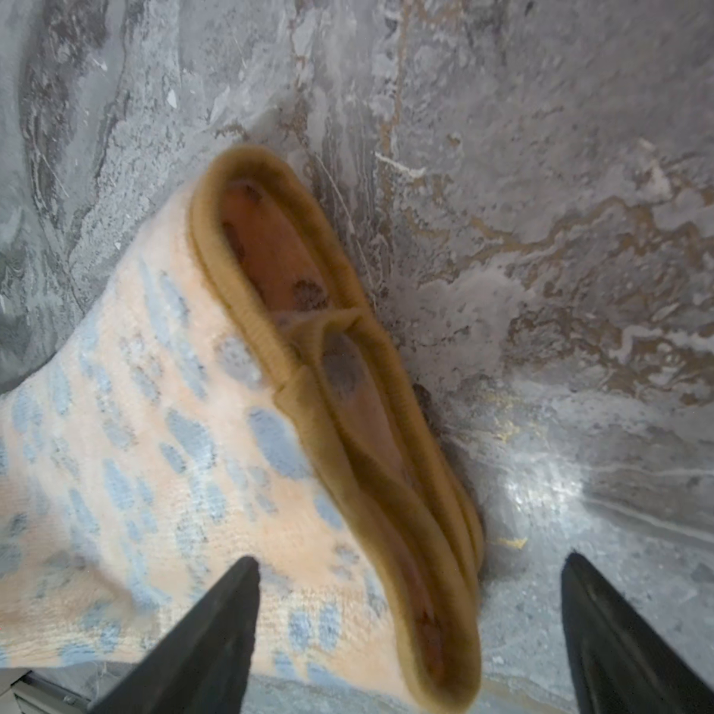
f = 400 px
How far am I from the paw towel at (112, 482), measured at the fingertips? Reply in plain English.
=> roughly 15.4 cm
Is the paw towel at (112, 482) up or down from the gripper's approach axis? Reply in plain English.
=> Move the gripper down.
